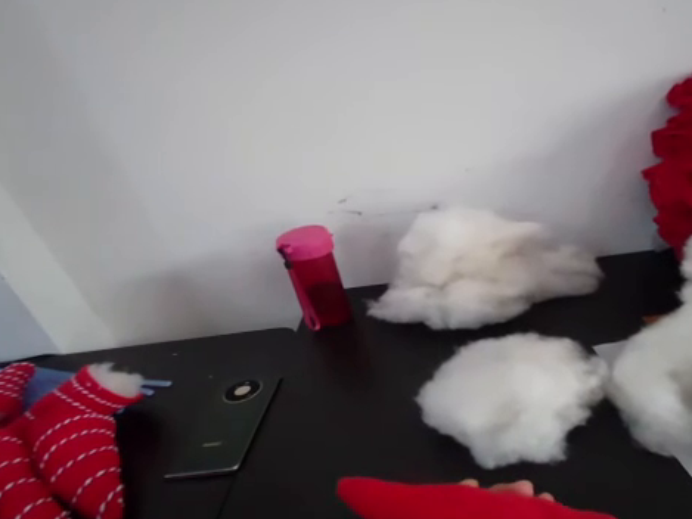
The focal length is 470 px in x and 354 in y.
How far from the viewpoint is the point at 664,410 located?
1.199 feet

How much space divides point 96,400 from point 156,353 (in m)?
0.23

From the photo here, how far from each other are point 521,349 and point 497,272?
162 millimetres

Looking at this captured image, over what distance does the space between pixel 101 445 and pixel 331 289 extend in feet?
1.08

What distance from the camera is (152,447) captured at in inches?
21.97

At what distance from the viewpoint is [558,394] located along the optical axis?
399mm

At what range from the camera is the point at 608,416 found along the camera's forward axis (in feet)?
1.32

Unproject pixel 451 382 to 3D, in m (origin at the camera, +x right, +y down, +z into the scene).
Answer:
(0.107, 0.163, 0.463)

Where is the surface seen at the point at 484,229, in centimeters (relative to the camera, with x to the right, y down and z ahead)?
(18.0, -5.1, 57.6)

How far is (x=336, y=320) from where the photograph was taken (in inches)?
28.69

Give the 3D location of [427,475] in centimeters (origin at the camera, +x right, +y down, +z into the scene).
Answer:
(7.6, 26.1, 43.2)

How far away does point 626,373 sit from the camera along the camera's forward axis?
402 mm

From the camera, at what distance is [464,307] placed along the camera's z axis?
589 mm

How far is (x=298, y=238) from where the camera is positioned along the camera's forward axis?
2.144 ft

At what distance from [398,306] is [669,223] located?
423 millimetres

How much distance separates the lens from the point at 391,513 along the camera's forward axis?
0.25 m
